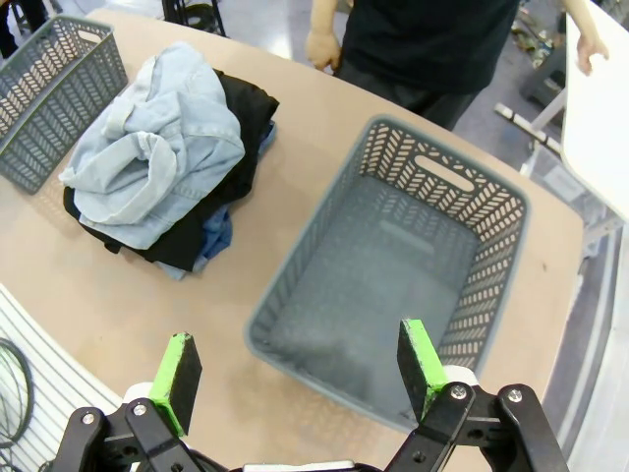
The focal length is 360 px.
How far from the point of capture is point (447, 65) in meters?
0.591

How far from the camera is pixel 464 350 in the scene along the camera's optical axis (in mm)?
359

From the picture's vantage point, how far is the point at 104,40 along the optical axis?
0.429 metres

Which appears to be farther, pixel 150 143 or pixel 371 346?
pixel 371 346

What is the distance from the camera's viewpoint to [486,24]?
1.595 ft

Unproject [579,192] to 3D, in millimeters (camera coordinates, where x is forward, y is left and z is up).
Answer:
(1504, -1392, 278)

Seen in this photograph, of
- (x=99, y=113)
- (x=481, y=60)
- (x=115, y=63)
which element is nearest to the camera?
(x=115, y=63)

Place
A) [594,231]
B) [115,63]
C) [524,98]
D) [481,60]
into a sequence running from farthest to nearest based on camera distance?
[524,98]
[594,231]
[481,60]
[115,63]

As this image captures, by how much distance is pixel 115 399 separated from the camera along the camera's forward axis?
1.268ft

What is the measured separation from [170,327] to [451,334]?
0.356 m

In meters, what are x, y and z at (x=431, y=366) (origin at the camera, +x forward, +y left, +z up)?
(0.106, -0.038, -0.039)

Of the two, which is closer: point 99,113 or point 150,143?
point 150,143

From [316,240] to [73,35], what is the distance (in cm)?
63.9

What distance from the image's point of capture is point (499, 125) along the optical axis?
171.5cm

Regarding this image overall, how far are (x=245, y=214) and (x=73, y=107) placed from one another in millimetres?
349

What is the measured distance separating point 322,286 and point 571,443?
62.26 inches

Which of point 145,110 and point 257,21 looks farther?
point 257,21

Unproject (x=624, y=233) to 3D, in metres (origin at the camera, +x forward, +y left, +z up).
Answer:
(1.481, -1.764, 0.066)

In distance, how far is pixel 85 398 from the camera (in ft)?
1.252

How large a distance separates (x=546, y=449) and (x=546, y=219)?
56.6 centimetres

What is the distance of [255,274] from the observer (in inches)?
17.90

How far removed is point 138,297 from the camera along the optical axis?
433 mm

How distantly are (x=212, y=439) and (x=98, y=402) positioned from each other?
164 millimetres
